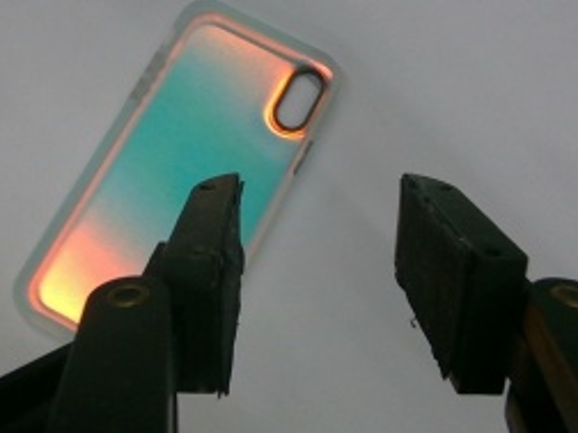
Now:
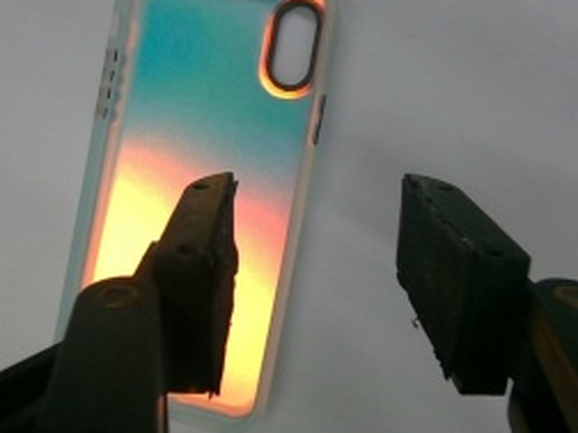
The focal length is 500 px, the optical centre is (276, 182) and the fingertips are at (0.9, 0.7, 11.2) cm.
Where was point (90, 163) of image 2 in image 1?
[106, 139]
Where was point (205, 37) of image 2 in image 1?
[232, 71]
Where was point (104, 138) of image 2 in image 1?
[126, 119]
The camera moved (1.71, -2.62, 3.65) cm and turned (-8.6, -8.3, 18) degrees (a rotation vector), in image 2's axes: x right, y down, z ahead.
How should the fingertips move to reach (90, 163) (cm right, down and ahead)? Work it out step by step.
In image 1: (106, 139)
Lens distortion: small
Without the rotation = (106, 139) rotated by (8.6, 8.3, -18) degrees = (164, 109)
Shift in x = 164 - 90 = 74 px
Pixels from centre = 164 - 276 = -112 px
Depth = (focal length · move right - pixels from centre · move ahead) / shift = (500 · 1.71 - (-112) · 3.65) / 74 = (855 - (-408.8)) / 74 = 1263.8 / 74 = 17.1 cm
Right of the camera = (x - centre x) · depth / focal length = (90 - 276) · 17.1 / 500 = -6.4 cm
Down from the camera = (y - centre y) · depth / focal length = (163 - 182) · 17.1 / 500 = -0.6 cm
Offset = (right, down, depth) - fingertips = (-6.4, -0.6, 17.1) - (0.9, 0.7, 11.2) = (-7.3, -1.3, 5.9) cm
Between the fingers? no
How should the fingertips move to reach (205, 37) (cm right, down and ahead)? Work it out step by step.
In image 1: (232, 71)
Lens distortion: small
Without the rotation = (232, 71) rotated by (8.6, 8.3, -18) degrees = (258, 0)
Shift in x = 258 - 205 = 53 px
Pixels from centre = 258 - 276 = -18 px
Depth = (focal length · move right - pixels from centre · move ahead) / shift = (500 · 1.71 - (-18) · 3.65) / 53 = (855 - (-65.7)) / 53 = 920.7 / 53 = 17.4 cm
Right of the camera = (x - centre x) · depth / focal length = (205 - 276) · 17.4 / 500 = -2.5 cm
Down from the camera = (y - centre y) · depth / focal length = (37 - 182) · 17.4 / 500 = -5.0 cm
Offset = (right, down, depth) - fingertips = (-2.5, -5.0, 17.4) - (0.9, 0.7, 11.2) = (-3.4, -5.7, 6.2) cm
Between the fingers? no
